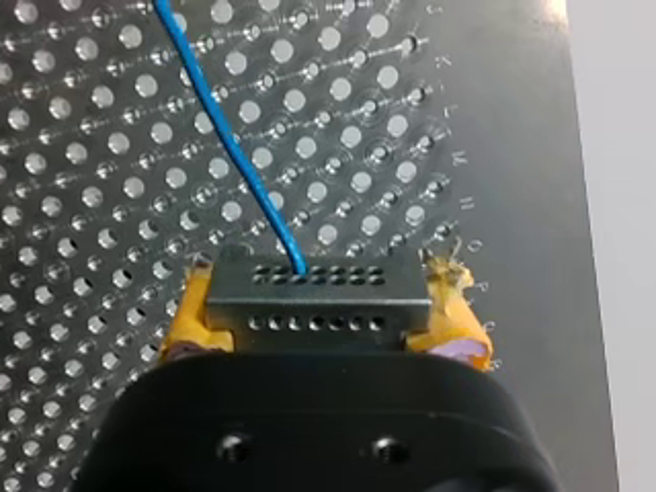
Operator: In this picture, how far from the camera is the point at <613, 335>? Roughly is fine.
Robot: 0.29m
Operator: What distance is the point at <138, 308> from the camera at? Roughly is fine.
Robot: 0.29m
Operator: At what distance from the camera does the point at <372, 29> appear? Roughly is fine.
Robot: 0.25m
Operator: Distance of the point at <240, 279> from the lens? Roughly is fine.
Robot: 0.12m
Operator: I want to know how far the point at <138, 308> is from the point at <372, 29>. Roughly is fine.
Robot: 0.17m
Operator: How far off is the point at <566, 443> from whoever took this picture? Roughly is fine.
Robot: 0.30m
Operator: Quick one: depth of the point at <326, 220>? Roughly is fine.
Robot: 0.27m
